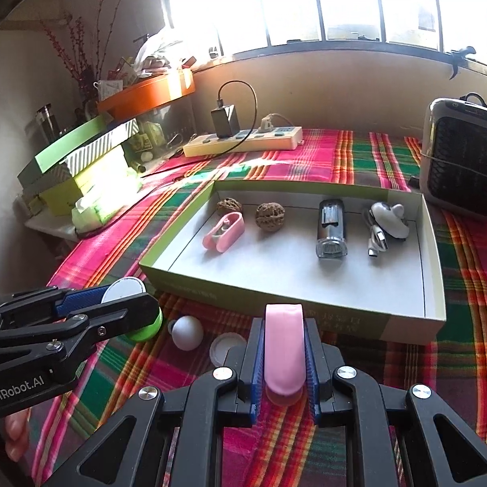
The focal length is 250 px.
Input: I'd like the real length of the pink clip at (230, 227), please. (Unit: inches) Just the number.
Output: 1.9
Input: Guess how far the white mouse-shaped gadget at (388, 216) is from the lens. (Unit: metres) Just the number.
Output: 0.210
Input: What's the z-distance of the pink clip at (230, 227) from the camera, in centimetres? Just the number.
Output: 23.8
